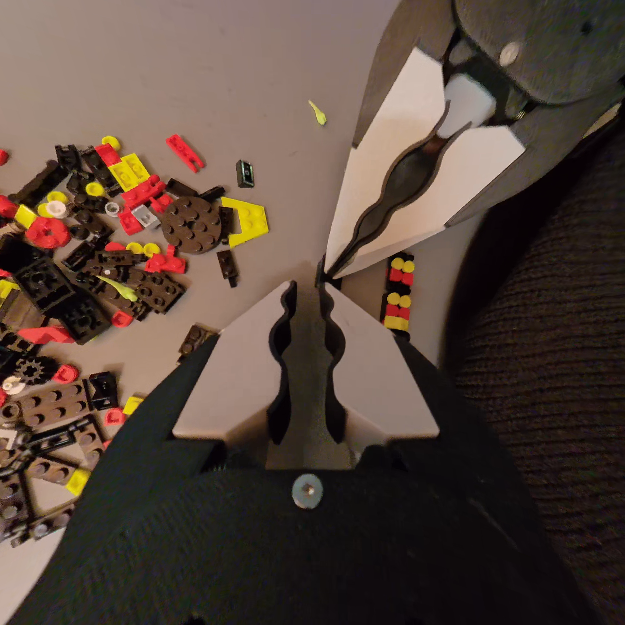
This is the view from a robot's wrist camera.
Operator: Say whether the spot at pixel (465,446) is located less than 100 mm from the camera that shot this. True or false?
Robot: true
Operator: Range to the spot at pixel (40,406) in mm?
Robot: 120 mm
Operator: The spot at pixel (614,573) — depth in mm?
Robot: 108 mm
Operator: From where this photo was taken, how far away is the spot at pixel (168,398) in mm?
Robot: 72 mm
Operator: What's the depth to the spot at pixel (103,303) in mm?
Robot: 134 mm
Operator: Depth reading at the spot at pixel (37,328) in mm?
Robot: 117 mm
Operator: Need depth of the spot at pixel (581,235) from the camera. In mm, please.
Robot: 128 mm
